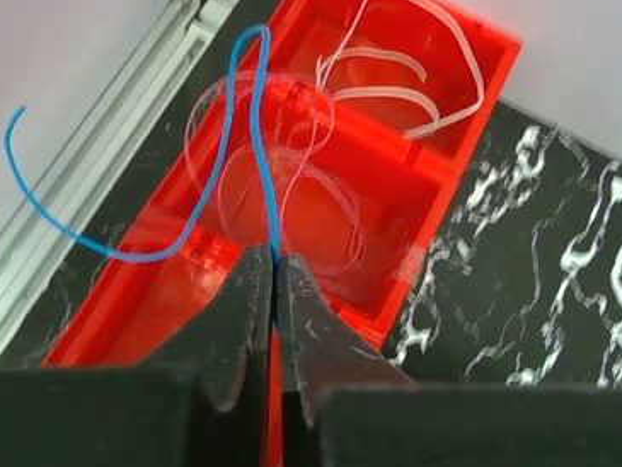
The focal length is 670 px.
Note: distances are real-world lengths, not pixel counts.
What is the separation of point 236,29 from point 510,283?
0.298 metres

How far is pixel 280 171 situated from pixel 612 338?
0.907ft

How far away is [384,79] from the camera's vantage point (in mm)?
529

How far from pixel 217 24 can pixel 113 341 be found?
273 mm

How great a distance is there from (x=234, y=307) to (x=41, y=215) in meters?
0.438

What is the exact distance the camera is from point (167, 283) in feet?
1.542

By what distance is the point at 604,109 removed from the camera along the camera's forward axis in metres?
0.500

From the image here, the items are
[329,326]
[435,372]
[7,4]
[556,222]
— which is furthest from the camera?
[556,222]

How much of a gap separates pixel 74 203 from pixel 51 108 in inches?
2.89

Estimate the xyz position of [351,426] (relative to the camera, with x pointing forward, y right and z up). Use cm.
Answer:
(3.4, 0.2, -1.0)

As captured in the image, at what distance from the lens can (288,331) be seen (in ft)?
0.322

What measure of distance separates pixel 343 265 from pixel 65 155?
23.7 cm

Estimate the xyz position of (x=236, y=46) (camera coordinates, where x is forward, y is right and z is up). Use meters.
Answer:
(0.512, -0.059, 0.147)

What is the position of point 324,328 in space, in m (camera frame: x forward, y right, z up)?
(0.099, 0.002, -0.014)

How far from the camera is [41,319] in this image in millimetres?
456

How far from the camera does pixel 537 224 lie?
1.714 feet

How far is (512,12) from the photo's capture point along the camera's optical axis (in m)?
0.454

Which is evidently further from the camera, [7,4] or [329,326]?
[7,4]

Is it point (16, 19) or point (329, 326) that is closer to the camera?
point (329, 326)

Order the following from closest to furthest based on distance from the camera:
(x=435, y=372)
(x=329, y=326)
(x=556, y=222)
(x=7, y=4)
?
(x=329, y=326) < (x=7, y=4) < (x=435, y=372) < (x=556, y=222)

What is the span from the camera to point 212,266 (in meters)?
0.400

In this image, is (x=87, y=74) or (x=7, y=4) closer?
(x=7, y=4)

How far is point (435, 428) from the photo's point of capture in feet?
0.110
